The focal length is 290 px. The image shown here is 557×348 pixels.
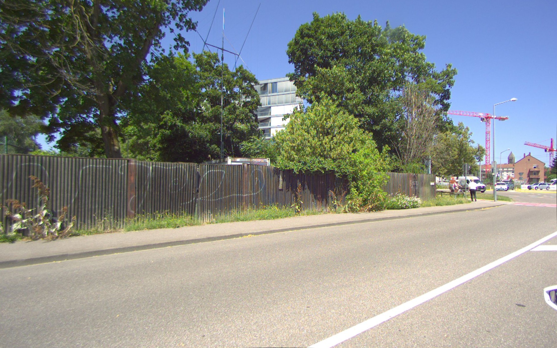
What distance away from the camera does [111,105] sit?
14.8 m

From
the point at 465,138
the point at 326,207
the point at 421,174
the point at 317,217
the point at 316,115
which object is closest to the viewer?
the point at 317,217

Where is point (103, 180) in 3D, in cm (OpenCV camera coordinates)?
(-516, 13, 830)

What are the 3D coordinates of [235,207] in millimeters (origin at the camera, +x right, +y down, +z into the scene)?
(-1719, 1128, 10764)

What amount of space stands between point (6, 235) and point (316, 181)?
10.6 meters

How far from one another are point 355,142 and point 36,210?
14.9 metres

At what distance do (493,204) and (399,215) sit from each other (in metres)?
11.7

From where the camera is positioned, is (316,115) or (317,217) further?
(316,115)

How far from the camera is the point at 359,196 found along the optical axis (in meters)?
13.2

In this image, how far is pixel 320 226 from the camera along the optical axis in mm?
9671

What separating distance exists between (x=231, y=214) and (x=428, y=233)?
6462 millimetres

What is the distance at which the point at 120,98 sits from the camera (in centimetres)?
1536

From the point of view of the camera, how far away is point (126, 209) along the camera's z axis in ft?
28.5

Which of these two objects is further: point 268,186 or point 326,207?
point 326,207

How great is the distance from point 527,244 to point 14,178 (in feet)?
41.9

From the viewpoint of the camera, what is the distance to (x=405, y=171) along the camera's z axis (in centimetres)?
1807

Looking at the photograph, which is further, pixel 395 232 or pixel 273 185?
pixel 273 185

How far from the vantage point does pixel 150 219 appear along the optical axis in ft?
28.9

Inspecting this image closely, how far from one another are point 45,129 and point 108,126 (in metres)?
3.08

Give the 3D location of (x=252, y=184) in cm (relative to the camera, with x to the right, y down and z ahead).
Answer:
(-110, 31, 1130)

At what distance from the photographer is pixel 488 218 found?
39.3 feet

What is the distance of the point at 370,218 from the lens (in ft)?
38.4

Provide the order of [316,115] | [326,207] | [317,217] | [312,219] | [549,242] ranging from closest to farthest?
[549,242]
[312,219]
[317,217]
[326,207]
[316,115]
